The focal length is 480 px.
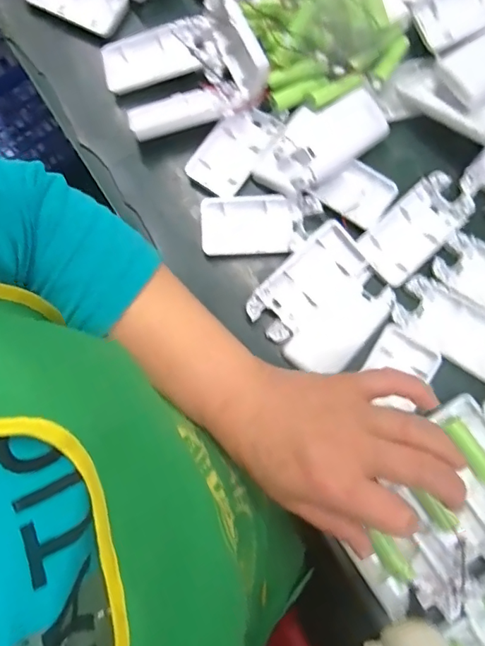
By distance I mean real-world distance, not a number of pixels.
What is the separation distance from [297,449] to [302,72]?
0.930ft

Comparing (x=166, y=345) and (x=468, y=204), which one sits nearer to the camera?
(x=166, y=345)

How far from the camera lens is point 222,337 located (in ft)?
1.06

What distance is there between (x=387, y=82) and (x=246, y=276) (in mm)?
201

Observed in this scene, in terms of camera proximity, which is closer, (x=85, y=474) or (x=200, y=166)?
(x=85, y=474)

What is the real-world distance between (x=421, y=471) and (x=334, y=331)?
0.13m

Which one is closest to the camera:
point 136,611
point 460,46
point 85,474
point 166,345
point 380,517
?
point 85,474

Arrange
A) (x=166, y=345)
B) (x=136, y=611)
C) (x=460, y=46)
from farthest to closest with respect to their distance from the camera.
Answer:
1. (x=460, y=46)
2. (x=166, y=345)
3. (x=136, y=611)

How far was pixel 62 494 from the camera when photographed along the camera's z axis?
0.643ft

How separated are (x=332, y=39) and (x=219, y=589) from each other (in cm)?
37.8

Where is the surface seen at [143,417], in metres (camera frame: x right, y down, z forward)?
(-0.054, 0.050, 0.268)

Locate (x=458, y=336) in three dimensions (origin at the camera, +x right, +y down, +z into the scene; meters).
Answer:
(0.165, 0.008, 0.378)

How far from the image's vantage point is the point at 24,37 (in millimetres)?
411

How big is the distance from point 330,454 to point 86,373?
143 mm

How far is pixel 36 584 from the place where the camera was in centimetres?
18.3

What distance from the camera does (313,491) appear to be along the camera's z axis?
0.934ft

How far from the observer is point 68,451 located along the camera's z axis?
7.73 inches

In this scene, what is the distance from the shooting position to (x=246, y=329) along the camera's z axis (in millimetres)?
391

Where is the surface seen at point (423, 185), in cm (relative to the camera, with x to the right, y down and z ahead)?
(14.4, -11.1, 37.8)

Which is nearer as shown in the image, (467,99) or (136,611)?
(136,611)

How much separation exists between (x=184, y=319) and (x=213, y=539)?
0.423 feet

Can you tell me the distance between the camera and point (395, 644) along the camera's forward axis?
1.028 ft

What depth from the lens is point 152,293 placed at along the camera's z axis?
31.3 cm
